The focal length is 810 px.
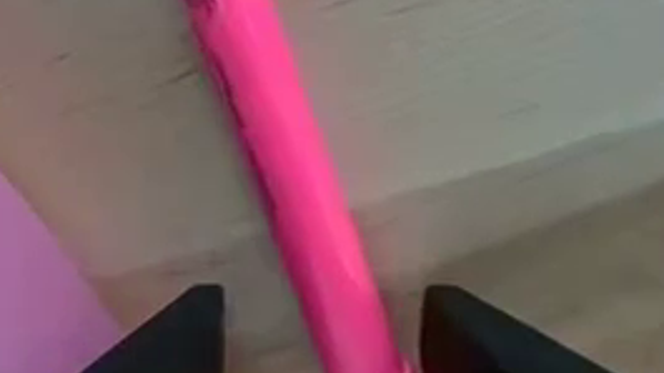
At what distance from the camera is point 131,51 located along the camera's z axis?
10.2 centimetres

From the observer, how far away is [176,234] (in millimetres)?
111

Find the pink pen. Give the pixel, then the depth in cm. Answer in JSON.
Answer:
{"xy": [274, 141], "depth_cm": 10.0}

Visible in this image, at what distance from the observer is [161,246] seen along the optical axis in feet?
0.368

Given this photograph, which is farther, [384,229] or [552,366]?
[384,229]

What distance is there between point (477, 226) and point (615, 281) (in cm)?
2.1

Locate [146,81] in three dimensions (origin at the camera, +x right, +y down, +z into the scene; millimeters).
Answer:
(-24, -14, 103)

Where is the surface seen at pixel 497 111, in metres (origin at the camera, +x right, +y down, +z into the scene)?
(0.021, -0.010, 0.105)

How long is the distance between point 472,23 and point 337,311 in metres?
0.040

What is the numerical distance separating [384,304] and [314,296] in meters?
0.014

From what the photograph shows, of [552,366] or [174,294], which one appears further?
[174,294]

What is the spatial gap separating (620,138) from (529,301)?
25 mm

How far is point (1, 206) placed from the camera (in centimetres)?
9.6

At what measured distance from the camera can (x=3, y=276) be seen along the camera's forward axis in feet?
0.296

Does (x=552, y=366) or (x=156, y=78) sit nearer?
(x=552, y=366)

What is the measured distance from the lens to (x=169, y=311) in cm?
9.2

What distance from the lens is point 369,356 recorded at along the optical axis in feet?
0.355

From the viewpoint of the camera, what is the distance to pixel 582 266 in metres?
0.113
